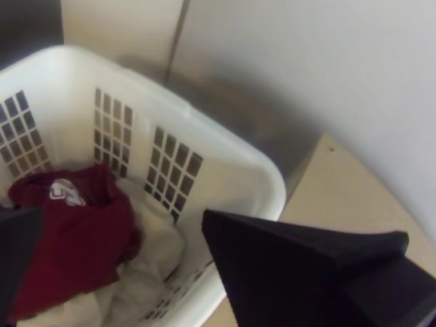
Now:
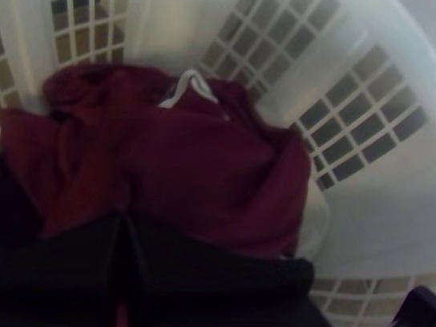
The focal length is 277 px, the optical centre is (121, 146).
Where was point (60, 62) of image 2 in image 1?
[14, 177]
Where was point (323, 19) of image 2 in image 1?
[129, 120]
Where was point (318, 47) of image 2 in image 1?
[134, 136]
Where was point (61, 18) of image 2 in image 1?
[7, 155]
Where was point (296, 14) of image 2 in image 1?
[118, 121]
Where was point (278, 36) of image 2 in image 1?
[117, 135]
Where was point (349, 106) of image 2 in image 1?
[162, 165]
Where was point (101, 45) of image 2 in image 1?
[35, 163]
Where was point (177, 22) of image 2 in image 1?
[73, 140]
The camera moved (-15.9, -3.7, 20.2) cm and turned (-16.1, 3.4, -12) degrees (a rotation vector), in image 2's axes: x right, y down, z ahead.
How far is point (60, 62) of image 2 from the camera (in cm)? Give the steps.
Match in image 1: (14, 177)
Lens distortion: too large to triangulate
Estimated depth ≈ 26.5 cm
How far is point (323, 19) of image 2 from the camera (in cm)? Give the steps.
Match in image 1: (129, 120)
Lens distortion: too large to triangulate
Estimated depth ≈ 16.6 cm
